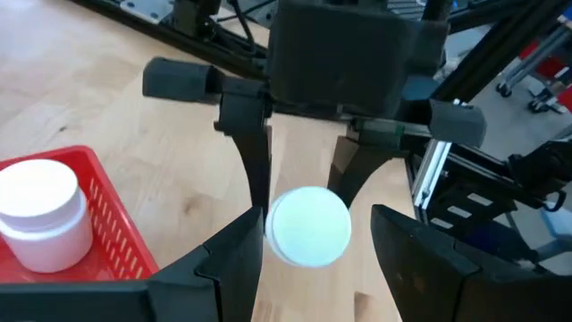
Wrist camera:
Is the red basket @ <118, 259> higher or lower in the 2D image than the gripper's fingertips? lower
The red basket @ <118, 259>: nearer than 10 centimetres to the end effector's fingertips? nope
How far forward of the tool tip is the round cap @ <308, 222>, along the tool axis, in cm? 1.6
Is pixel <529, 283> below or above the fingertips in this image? below
